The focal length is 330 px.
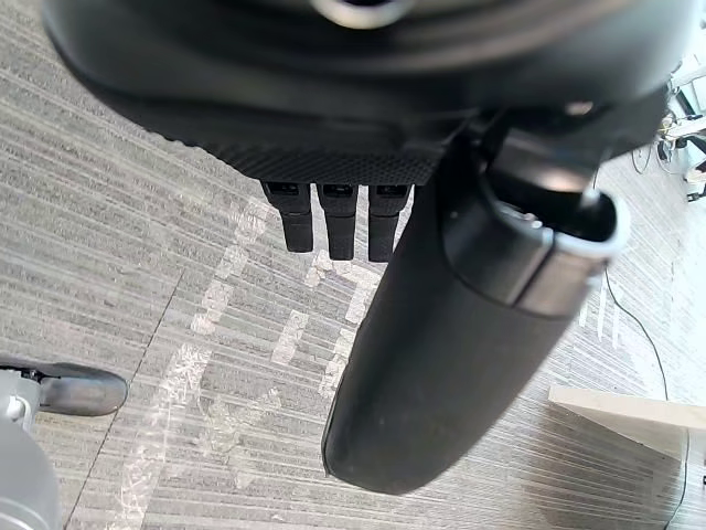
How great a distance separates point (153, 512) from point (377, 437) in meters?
0.67

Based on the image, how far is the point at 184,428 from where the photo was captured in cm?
56.3

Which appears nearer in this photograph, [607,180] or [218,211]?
[218,211]

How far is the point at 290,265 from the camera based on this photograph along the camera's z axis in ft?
2.20

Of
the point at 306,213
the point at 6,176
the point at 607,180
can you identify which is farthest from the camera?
the point at 607,180

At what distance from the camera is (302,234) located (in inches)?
6.28

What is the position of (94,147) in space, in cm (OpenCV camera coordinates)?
(-42.0, -20.2, 50.3)

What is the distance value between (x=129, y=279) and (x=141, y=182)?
15.8 cm

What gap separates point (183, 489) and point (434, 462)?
0.66m

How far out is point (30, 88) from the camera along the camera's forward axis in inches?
18.19

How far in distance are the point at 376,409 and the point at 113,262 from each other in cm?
59.4

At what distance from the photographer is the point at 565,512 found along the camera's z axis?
1113 millimetres

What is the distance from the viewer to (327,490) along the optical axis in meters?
0.69

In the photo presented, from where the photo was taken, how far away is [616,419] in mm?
995

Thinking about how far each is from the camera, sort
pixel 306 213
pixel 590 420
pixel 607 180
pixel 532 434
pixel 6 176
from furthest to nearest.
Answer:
pixel 607 180
pixel 590 420
pixel 532 434
pixel 6 176
pixel 306 213

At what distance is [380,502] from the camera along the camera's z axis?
0.75 meters

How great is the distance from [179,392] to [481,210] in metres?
0.64

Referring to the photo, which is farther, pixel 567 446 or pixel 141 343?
pixel 567 446

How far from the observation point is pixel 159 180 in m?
0.55

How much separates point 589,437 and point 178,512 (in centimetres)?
133.8

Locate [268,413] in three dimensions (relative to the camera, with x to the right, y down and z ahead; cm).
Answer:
(-19.4, 25.9, 63.9)

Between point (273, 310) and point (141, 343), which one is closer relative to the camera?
point (141, 343)

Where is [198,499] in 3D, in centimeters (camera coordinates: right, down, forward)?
(-29.4, 37.9, 56.7)
